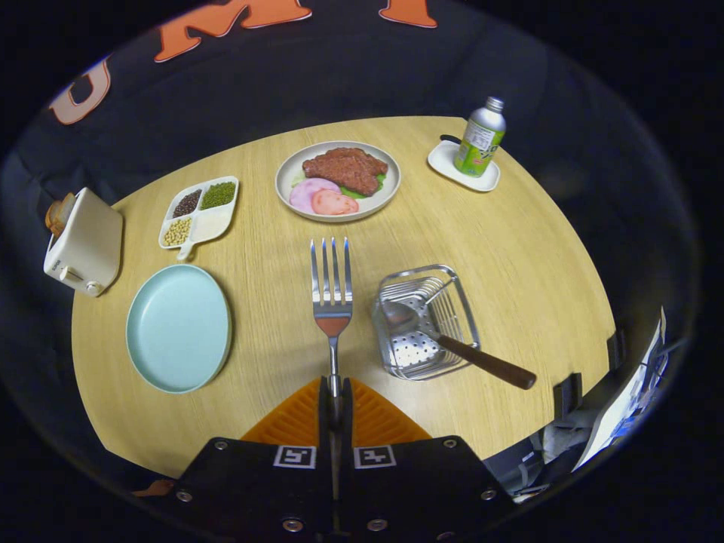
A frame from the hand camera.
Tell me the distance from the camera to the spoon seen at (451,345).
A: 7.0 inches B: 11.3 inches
A: 7.0 inches
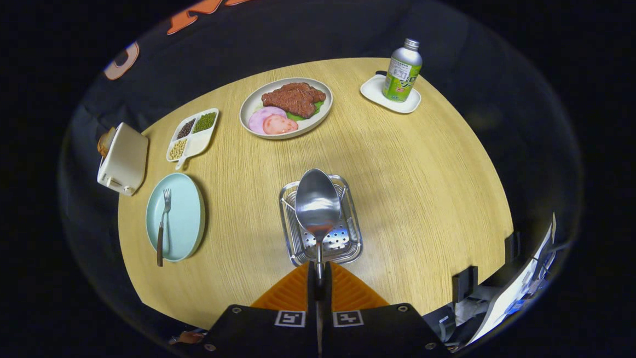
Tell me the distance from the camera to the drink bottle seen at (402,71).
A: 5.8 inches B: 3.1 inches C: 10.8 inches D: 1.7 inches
C: 10.8 inches
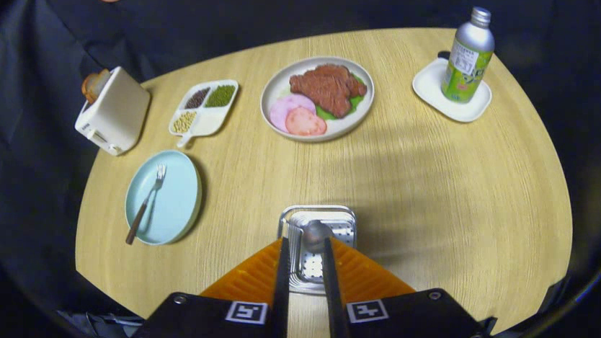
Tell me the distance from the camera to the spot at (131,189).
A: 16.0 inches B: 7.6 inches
A: 16.0 inches
